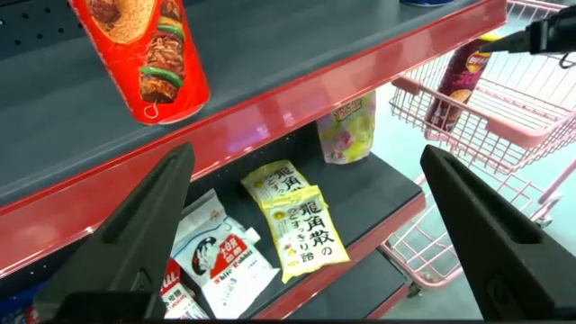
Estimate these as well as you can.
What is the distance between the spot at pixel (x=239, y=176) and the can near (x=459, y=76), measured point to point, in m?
~0.521 meters
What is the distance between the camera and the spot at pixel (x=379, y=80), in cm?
The depth is 31.1 centimeters.
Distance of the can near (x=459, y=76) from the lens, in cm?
59.1 centimeters or so.
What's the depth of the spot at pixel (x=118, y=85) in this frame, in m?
It's 0.212 meters away.
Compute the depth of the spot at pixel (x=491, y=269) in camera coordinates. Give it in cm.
Approximately 8.7 centimeters.
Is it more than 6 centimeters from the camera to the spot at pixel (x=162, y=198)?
Yes
